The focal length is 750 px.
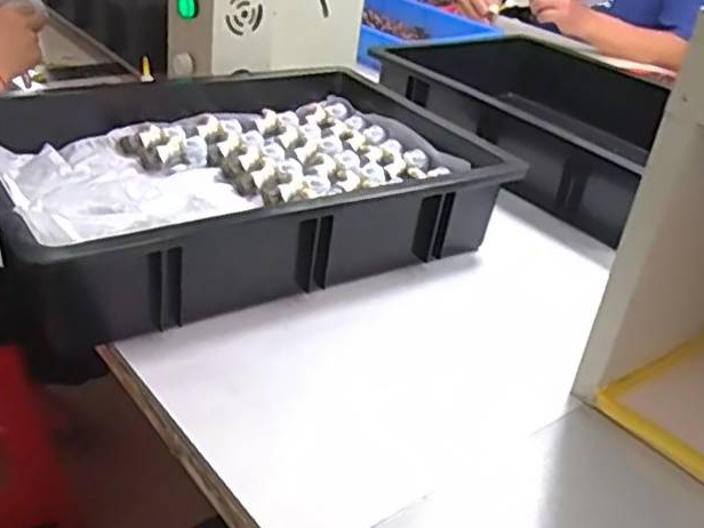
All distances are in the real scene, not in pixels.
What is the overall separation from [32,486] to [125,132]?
0.91 meters

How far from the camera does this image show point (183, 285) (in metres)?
0.54

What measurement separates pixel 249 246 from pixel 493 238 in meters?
0.30

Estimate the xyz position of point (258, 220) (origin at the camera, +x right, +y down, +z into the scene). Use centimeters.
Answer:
(-6.7, -3.2, 54.1)

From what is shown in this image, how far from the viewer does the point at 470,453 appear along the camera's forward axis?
498mm

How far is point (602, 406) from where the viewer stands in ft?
1.76

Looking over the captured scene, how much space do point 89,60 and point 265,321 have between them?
658 mm

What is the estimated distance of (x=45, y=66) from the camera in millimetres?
996

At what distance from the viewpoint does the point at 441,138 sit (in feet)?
2.43

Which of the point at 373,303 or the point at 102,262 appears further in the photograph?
the point at 373,303

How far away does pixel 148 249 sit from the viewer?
49.5cm

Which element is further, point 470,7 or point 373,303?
point 470,7

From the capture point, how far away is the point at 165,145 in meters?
0.73

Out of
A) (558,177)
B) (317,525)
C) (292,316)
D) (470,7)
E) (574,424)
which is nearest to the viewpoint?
(317,525)

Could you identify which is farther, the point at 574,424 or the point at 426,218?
the point at 426,218

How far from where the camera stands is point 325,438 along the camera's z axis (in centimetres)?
49.2

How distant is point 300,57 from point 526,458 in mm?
611

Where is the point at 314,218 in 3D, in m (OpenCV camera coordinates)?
(-0.028, -0.034, 0.566)

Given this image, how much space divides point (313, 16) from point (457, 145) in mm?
305

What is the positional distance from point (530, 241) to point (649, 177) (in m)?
0.31

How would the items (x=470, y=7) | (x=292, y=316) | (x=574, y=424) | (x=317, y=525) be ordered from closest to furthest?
1. (x=317, y=525)
2. (x=574, y=424)
3. (x=292, y=316)
4. (x=470, y=7)

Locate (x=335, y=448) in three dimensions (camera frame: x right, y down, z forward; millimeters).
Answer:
(-11, 119, 484)

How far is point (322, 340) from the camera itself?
583 millimetres
